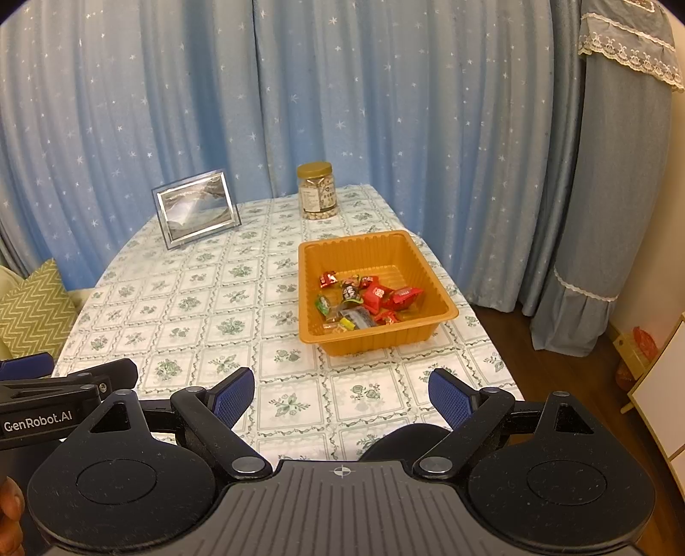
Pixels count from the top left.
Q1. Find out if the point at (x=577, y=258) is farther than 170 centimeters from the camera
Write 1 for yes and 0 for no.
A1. 0

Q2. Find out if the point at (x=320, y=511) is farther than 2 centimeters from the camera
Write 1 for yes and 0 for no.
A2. 1

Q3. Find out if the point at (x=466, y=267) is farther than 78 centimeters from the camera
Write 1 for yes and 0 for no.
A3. 1

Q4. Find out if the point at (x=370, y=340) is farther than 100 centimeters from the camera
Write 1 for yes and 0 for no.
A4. 0

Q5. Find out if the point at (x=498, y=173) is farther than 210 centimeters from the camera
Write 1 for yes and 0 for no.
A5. 0

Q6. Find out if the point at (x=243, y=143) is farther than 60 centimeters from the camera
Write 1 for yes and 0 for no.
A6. 1

